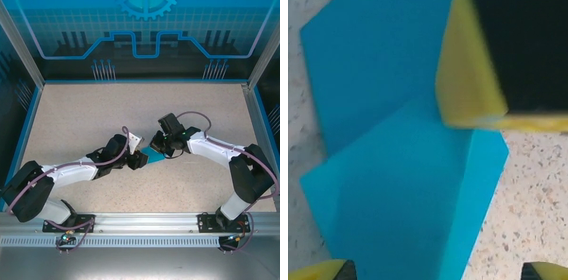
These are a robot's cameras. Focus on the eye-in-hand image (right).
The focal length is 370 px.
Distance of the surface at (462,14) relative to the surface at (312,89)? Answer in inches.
5.0 inches
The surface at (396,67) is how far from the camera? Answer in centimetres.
19.2 centimetres
